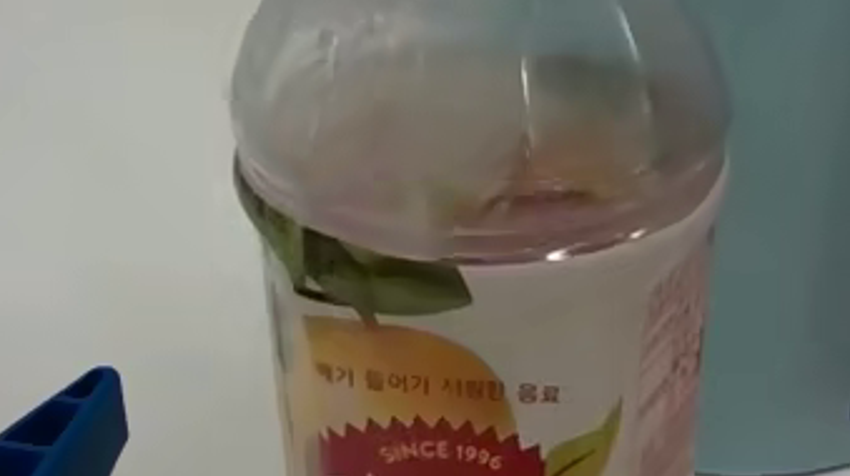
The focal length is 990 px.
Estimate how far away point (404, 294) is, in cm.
11.2
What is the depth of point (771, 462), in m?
0.26
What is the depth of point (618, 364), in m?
0.12
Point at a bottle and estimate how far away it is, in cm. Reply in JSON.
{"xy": [480, 164], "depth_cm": 10.8}
